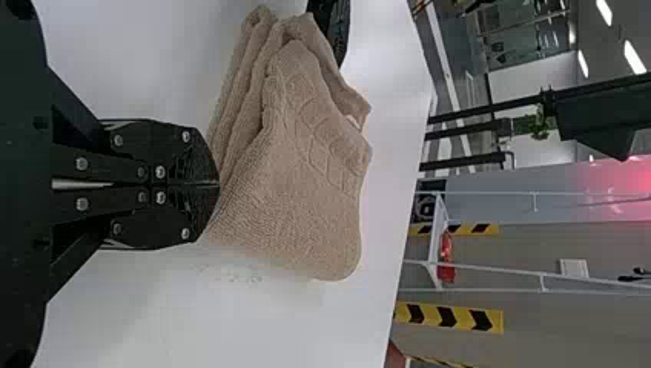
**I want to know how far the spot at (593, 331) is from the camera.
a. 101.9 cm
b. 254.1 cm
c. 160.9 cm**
c

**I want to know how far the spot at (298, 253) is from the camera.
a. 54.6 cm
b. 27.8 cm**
b

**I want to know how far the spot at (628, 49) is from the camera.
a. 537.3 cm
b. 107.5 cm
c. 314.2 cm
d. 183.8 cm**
a

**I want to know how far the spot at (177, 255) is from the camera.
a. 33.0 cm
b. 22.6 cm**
b

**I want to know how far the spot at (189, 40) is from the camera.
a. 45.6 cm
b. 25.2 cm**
b

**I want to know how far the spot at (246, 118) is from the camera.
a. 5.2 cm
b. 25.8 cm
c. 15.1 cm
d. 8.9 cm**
b

